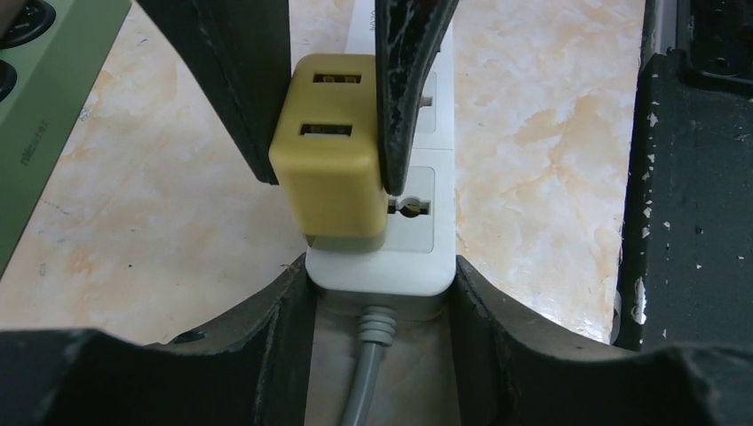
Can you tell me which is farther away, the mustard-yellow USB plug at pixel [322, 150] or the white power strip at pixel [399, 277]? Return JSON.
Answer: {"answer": "white power strip"}
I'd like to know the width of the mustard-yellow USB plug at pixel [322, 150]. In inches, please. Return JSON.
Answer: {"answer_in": 0.9}
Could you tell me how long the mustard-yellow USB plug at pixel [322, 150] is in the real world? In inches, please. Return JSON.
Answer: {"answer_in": 2.2}
